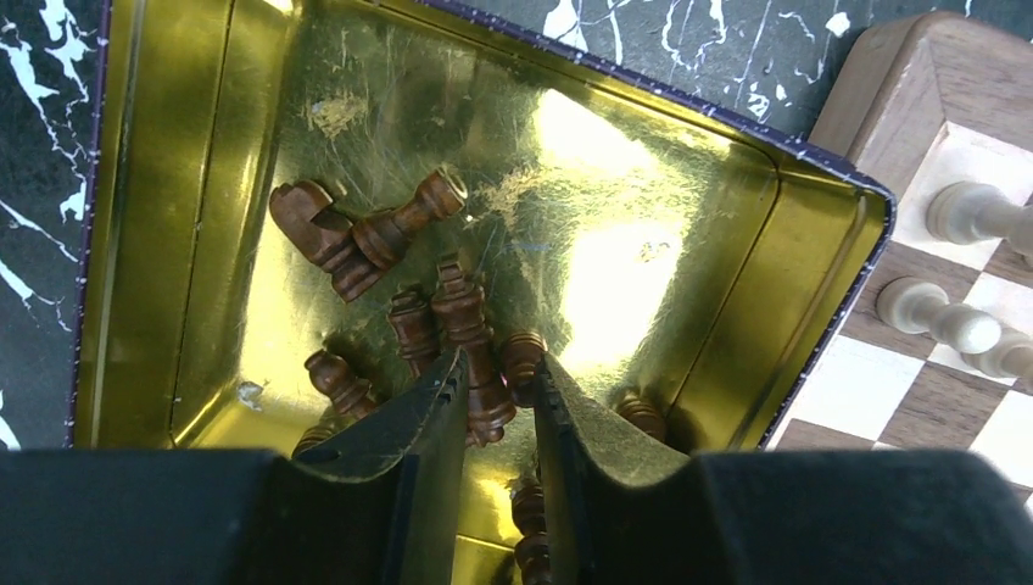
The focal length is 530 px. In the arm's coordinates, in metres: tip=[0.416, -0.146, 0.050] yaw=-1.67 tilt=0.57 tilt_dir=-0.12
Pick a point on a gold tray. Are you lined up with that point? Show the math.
Gold tray: at (669, 240)
Where the gripper would land: (498, 331)
Offset right in the image ≈ 0.053 m
Offset up in the image ≈ 0.028 m
Image right, in the arm's axes = (cos(yaw), sin(yaw)) = (cos(-1.67), sin(-1.67)) = (-0.099, -0.995)
Image up, in the arm's axes = (-sin(yaw), cos(yaw)) = (0.995, -0.099)
Move = offset right * image right + offset up * image up = 0.053 * (-0.099, -0.995) + 0.028 * (0.995, -0.099) = (0.023, -0.056) m
Target = tip + move = (0.416, -0.146) + (0.023, -0.056) = (0.439, -0.202) m
Length of the move = sqrt(0.023^2 + (-0.056)^2) = 0.061 m
Lined up (within 0.02 m)? 0.061 >= 0.02, so no
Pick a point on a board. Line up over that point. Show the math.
Board: at (927, 115)
Where the gripper would land: (498, 331)
Offset right in the image ≈ 0.112 m
Offset up in the image ≈ 0.066 m
Image right, in the arm's axes = (cos(yaw), sin(yaw)) = (cos(-1.67), sin(-1.67)) = (-0.099, -0.995)
Image up, in the arm's axes = (-sin(yaw), cos(yaw)) = (0.995, -0.099)
Move = offset right * image right + offset up * image up = 0.112 * (-0.099, -0.995) + 0.066 * (0.995, -0.099) = (0.055, -0.118) m
Target = tip + move = (0.416, -0.146) + (0.055, -0.118) = (0.471, -0.264) m
Length of the move = sqrt(0.055^2 + (-0.118)^2) = 0.130 m
Lined up to begin with (within 0.02 m)? 0.130 >= 0.02, so no
